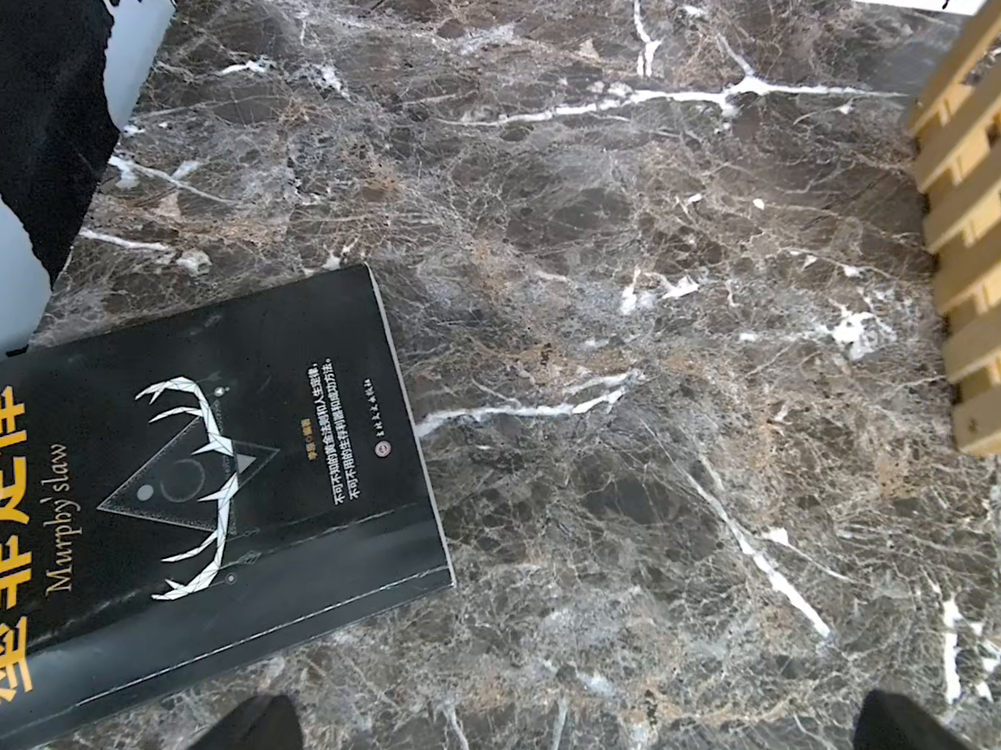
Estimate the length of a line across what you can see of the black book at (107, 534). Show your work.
Real size ~ 14.8 cm
Edge pixels: (57, 345), (151, 698)
Size in the image = sqrt((151 - 57)**2 + (698 - 345)**2) = 365 px
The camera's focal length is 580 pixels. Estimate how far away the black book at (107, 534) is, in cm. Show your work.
Distance from the camera = focal length * real size / size in the image = 580 * 14.8 / 365 = 23.5 cm
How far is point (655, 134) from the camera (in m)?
0.344
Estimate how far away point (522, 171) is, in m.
0.327
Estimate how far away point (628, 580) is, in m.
0.251
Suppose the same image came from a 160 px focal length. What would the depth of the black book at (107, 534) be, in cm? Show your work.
Distance from the camera = focal length * real size / size in the image = 160 * 14.8 / 365 = 6.5 cm
